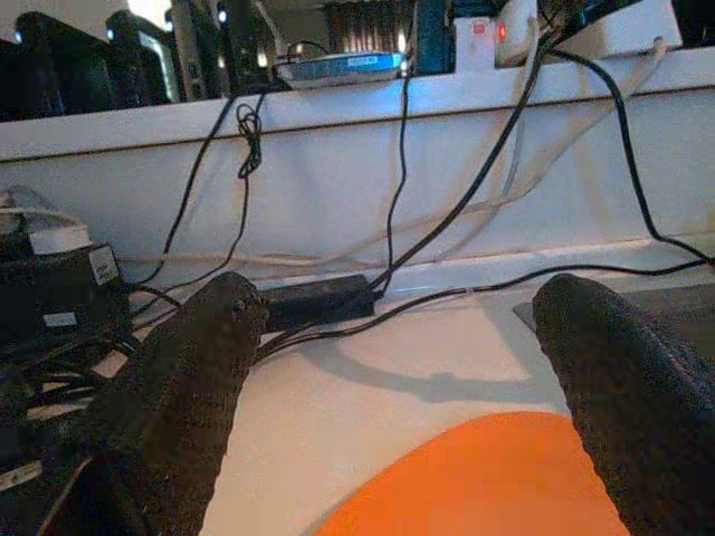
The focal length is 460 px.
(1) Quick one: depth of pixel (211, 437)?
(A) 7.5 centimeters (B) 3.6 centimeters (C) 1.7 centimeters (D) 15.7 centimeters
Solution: A
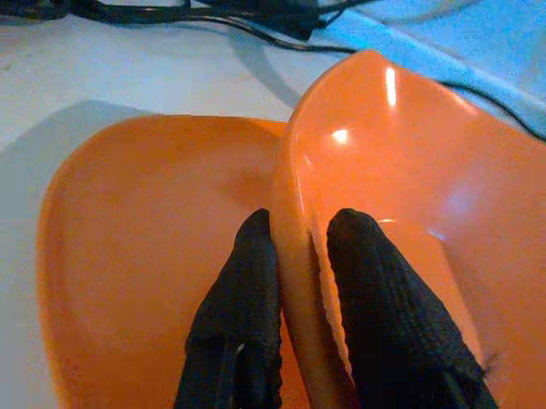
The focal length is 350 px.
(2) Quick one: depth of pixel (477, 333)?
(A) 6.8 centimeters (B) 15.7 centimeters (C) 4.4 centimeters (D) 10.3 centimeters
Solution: B
